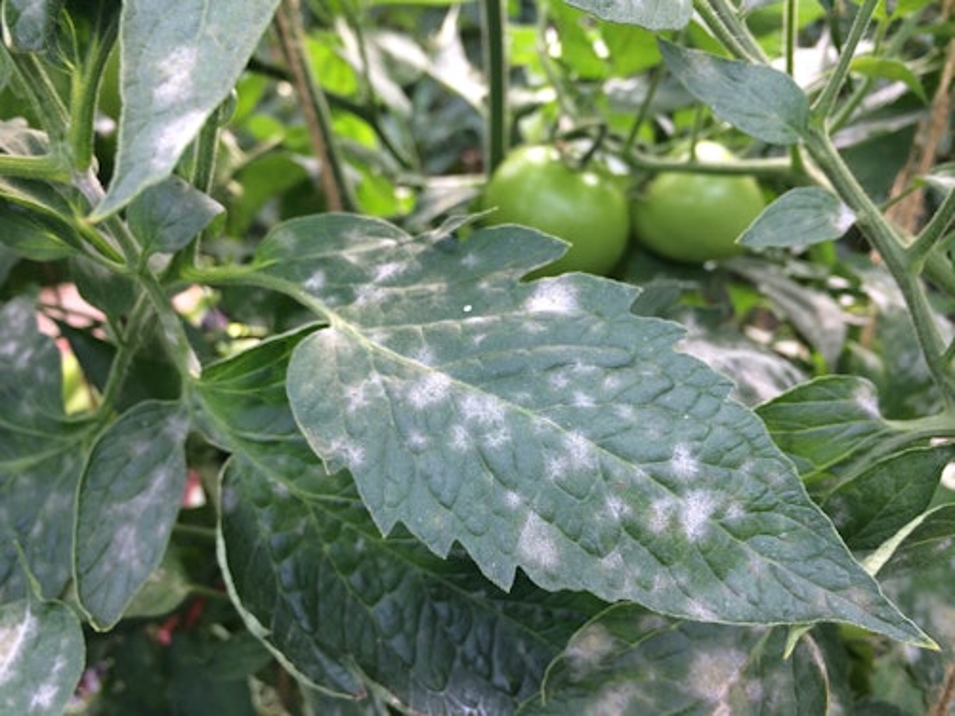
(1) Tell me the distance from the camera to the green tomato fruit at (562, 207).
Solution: 49.3 centimetres
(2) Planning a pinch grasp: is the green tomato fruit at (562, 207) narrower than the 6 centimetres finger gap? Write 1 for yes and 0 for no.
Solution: 1
